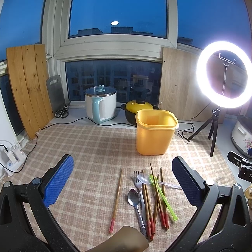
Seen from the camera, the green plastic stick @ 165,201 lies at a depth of 27.4 cm.
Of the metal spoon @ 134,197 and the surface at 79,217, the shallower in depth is the surface at 79,217.
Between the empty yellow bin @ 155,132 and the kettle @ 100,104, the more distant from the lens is the kettle.
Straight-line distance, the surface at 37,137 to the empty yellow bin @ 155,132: 53.4 cm.
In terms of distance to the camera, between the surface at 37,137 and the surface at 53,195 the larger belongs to the surface at 37,137.
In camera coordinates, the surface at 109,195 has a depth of 29.9 cm.
